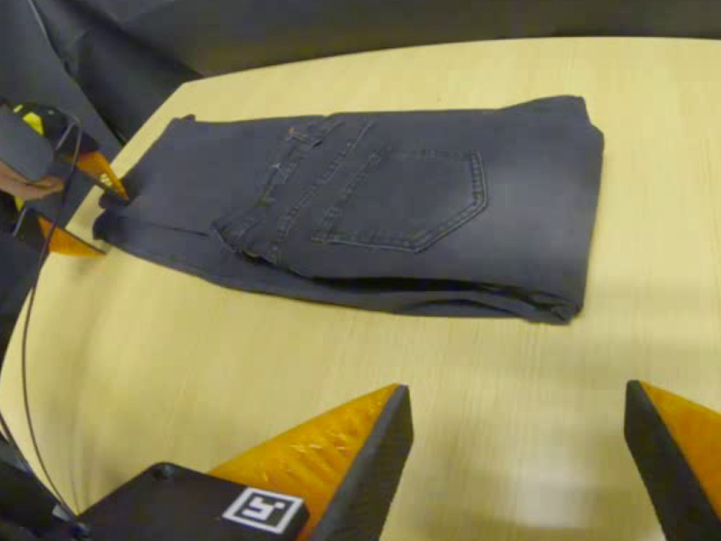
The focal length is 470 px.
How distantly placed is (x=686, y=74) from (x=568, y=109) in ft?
0.552

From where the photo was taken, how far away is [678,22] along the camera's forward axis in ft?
1.137

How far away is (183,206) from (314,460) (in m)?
0.471

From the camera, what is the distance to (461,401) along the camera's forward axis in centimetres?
28.3

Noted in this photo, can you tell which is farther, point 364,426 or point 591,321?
point 591,321

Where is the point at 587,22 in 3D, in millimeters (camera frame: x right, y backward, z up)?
(244, -407, 327)

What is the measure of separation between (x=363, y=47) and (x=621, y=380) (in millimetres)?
579

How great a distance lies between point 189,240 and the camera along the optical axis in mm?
482

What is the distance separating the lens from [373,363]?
0.324 metres

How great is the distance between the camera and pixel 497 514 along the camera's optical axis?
9.23 inches

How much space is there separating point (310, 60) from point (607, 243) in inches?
21.78

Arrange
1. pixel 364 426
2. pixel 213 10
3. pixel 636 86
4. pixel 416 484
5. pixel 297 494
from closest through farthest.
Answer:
1. pixel 297 494
2. pixel 364 426
3. pixel 416 484
4. pixel 636 86
5. pixel 213 10

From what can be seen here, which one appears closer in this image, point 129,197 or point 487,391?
point 487,391

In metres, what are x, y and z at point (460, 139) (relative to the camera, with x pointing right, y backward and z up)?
(0.075, -0.336, 0.115)

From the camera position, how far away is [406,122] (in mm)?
379

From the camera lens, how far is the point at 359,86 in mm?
540

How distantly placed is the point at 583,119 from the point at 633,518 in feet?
1.131

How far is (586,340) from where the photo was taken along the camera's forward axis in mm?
267

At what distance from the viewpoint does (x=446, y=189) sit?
308 mm

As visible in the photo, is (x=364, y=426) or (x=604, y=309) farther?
(x=604, y=309)

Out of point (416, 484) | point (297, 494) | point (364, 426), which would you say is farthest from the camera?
point (416, 484)

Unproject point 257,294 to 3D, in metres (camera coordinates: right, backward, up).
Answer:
(-0.093, -0.405, -0.026)

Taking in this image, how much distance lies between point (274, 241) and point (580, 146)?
0.827ft
